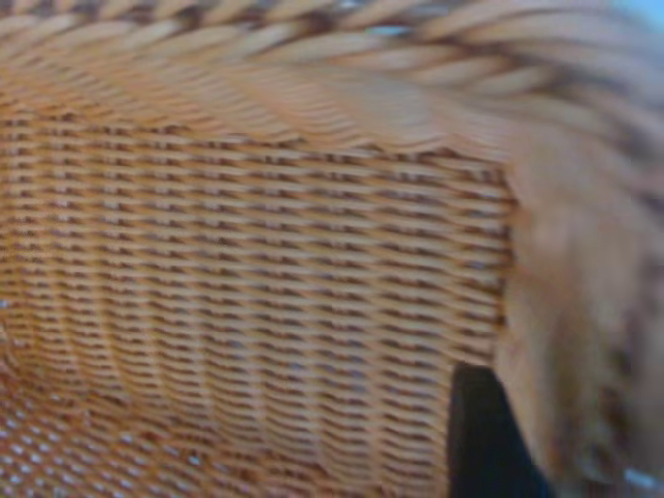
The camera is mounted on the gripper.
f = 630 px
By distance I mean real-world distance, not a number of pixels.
Tell me the distance between point (x=527, y=464) and point (x=231, y=82). Answer in a sentence. -> Measured point to point, point (x=527, y=464) and point (x=231, y=82) are 5.1 inches apart.
From the camera, how far is point (x=481, y=390)? Answer in a sentence. -> The camera is separated from point (x=481, y=390) by 4.4 inches.
Point (x=527, y=464) — depth? Answer in a sentence. -> Looking through the camera, point (x=527, y=464) is about 3.6 inches away.
What's the range from the camera to point (x=440, y=423)? Answer in a sentence. -> From where the picture was taken, point (x=440, y=423) is about 8.2 inches away.
